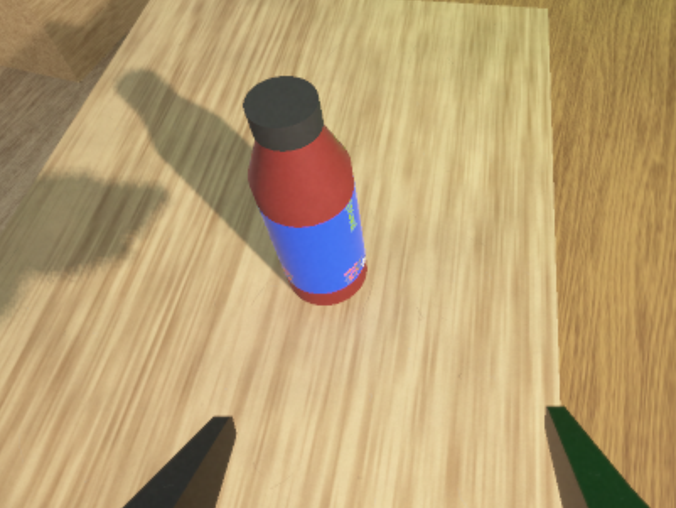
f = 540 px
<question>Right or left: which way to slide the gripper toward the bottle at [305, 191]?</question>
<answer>Left!</answer>
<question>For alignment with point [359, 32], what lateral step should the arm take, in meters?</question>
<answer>0.043 m to the left.</answer>
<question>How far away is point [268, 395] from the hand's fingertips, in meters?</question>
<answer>Close to 0.190 m.</answer>
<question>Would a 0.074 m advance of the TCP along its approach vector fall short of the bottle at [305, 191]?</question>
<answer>Yes</answer>
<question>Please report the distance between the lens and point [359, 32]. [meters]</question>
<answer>I'd estimate 0.452 m.</answer>
